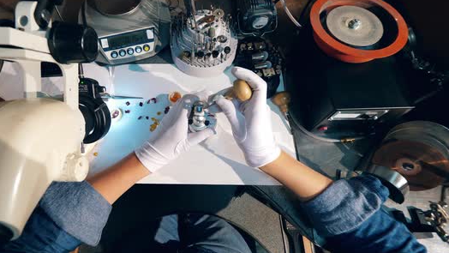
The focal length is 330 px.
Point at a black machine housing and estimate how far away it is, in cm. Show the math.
Pixel: (344, 92)
Opposite edges: (285, 78), (412, 107)
Apparent span = sqrt((412 - 285)^2 + (107 - 78)^2) = 130 px
Physical span: about 23.6 cm
Distance from the camera = focal length * physical span / apparent span = 330 * 23.6 / 130 = 59.9 cm
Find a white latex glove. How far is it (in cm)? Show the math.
Pixel: (252, 121)
Opposite edges: (239, 67), (261, 165)
Apparent span = sqrt((261 - 239)^2 + (165 - 67)^2) = 100 px
Physical span: about 18.4 cm
Distance from the camera = focal length * physical span / apparent span = 330 * 18.4 / 100 = 60.7 cm
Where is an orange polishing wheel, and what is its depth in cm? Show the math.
Pixel: (357, 27)
Opposite edges: (310, 17), (407, 38)
Apparent span = sqrt((407 - 310)^2 + (38 - 17)^2) = 99 px
Physical span: about 17.7 cm
Distance from the camera = focal length * physical span / apparent span = 330 * 17.7 / 99 = 59.0 cm
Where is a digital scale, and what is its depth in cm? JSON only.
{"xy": [127, 20], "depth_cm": 66.7}
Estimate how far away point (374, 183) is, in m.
0.57
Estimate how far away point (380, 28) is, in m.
0.59
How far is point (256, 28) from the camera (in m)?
0.72
